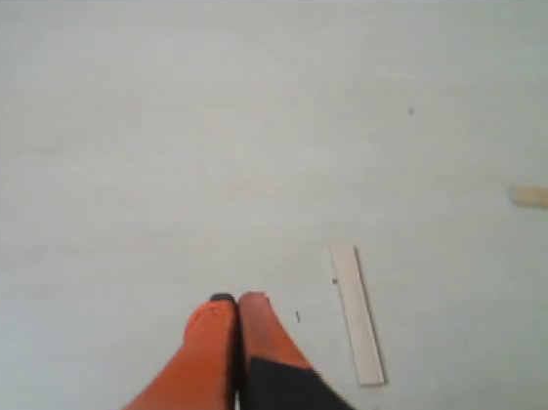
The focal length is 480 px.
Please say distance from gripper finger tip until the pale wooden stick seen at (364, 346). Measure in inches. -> 10.4 inches
